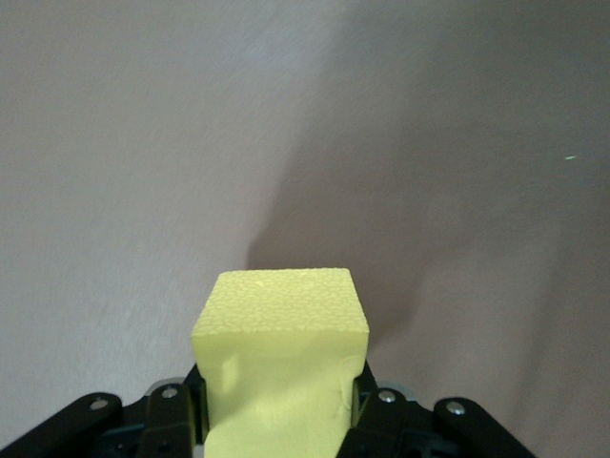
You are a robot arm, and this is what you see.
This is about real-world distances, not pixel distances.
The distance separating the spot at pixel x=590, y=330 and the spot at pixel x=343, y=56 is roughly 0.191 metres.
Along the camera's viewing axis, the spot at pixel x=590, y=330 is 0.194 metres out.
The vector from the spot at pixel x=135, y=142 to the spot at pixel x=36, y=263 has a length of 0.083 metres.
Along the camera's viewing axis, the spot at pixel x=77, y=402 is 0.105 metres out.
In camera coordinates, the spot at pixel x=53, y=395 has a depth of 0.201 metres.
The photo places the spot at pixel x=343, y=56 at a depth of 0.176 metres.
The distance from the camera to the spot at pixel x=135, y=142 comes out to 0.181 metres.
